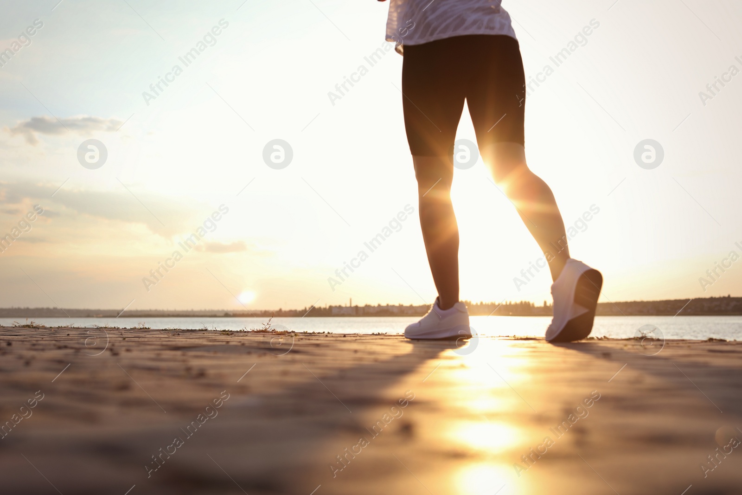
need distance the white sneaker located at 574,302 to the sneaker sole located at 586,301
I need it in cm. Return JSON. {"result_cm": 3.2}
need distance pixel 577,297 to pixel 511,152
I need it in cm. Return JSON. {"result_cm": 45.6}
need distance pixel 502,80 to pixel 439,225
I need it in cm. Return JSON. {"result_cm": 47.8}
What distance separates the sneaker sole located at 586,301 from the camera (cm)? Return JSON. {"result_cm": 218.5}
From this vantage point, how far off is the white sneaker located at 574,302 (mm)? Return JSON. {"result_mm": 2189}
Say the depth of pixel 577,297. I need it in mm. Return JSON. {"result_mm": 2180}
